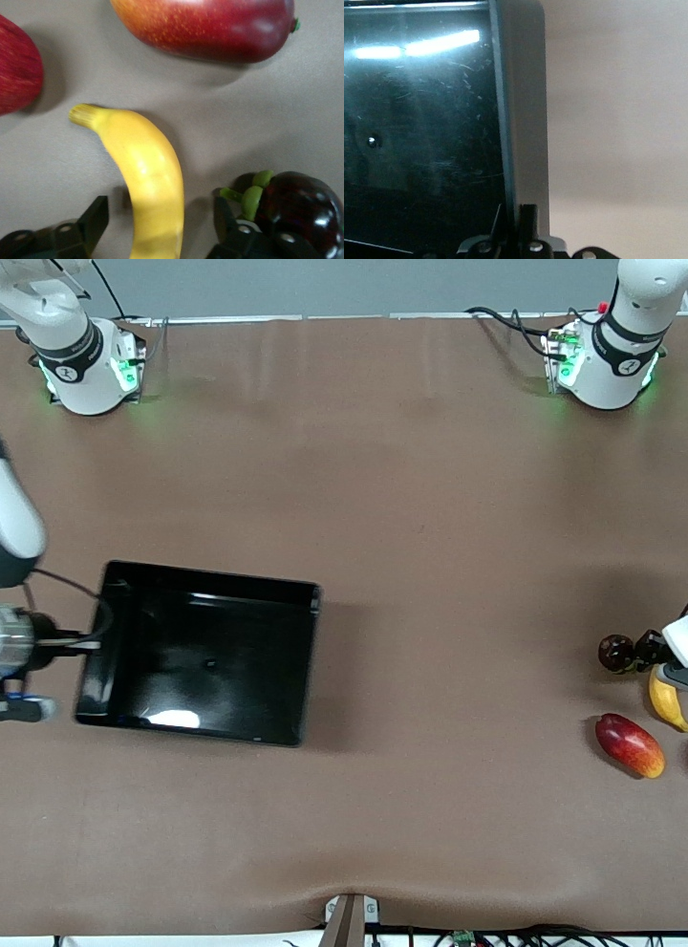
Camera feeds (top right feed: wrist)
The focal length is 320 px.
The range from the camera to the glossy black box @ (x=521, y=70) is 137 millimetres.
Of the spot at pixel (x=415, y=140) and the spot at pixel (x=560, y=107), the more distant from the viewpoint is the spot at pixel (x=560, y=107).
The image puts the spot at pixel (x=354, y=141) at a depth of 299 millimetres.
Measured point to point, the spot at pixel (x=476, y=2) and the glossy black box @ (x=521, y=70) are 95 millimetres apart.
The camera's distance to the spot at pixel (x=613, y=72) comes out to 310 millimetres.
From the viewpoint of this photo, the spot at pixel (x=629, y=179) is 359 millimetres away.
